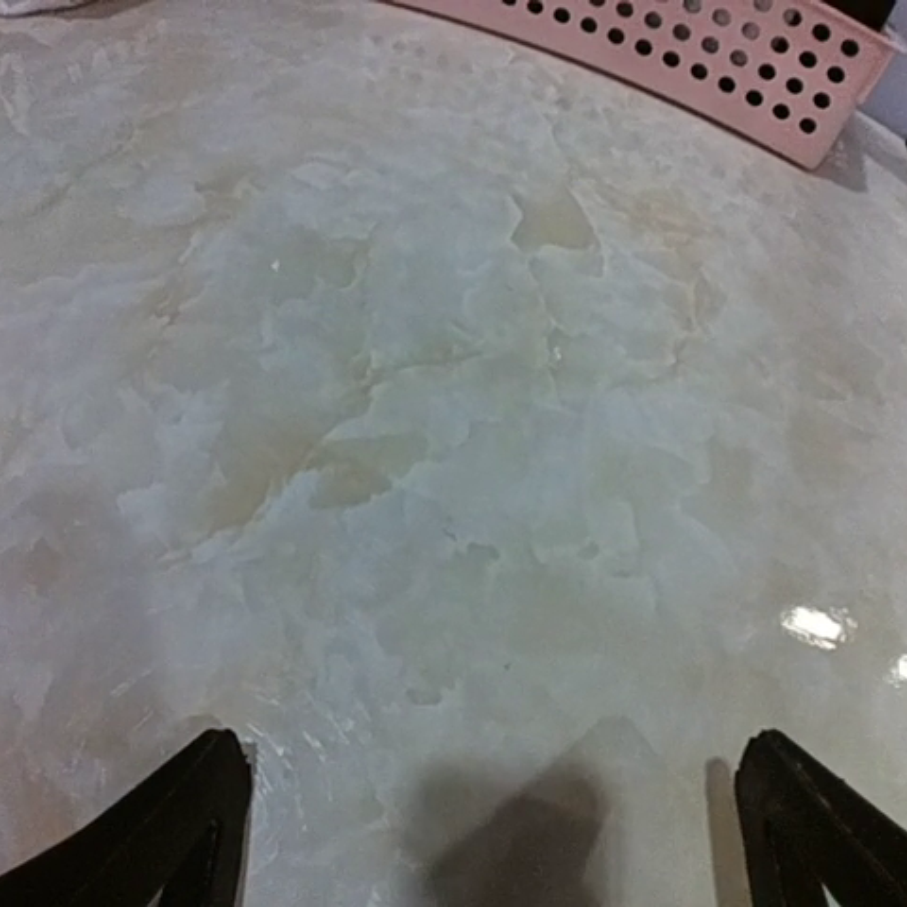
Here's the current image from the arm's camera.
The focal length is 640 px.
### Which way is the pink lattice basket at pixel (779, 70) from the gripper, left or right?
Right.

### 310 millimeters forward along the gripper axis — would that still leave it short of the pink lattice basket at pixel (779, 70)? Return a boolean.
False

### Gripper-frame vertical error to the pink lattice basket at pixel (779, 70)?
Up by 142 millimeters.

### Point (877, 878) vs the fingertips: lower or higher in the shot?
Lower.

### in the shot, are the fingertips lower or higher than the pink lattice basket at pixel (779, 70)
Lower.

